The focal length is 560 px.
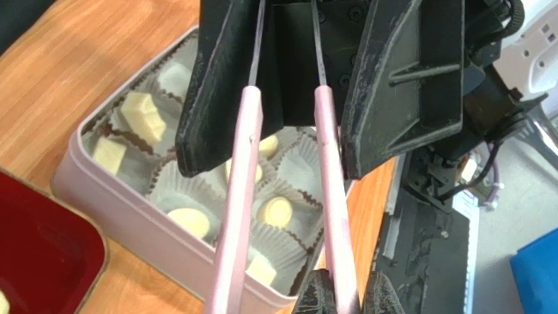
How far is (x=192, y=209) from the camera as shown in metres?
0.411

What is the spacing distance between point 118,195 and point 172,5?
258 millimetres

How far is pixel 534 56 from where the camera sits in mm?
515

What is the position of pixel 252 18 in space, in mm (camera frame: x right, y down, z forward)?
(-8, -47, 203)

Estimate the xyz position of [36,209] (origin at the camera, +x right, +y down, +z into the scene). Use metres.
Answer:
(-0.148, 0.034, 0.365)

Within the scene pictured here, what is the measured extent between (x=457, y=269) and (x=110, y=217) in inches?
14.34

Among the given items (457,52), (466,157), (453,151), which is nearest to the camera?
(457,52)

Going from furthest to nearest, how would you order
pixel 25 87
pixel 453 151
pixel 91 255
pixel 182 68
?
pixel 453 151
pixel 182 68
pixel 25 87
pixel 91 255

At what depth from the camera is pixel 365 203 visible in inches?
21.82

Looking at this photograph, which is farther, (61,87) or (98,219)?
(61,87)

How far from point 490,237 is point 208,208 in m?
0.375

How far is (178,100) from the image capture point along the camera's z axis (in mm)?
458

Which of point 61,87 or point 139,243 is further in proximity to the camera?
point 61,87

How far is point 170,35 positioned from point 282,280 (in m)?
0.255

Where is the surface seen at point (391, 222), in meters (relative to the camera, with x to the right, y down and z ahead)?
(0.116, 0.067, 0.557)

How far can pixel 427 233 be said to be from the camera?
22.69 inches

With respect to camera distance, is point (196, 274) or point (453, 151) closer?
point (196, 274)

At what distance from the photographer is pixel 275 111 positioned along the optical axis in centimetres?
21.8

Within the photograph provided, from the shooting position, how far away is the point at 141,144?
416 millimetres

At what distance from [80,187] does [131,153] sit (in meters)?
0.051

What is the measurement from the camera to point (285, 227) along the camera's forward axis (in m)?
0.445

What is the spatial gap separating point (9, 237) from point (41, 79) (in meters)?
0.131

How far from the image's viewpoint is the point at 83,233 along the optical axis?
14.56 inches
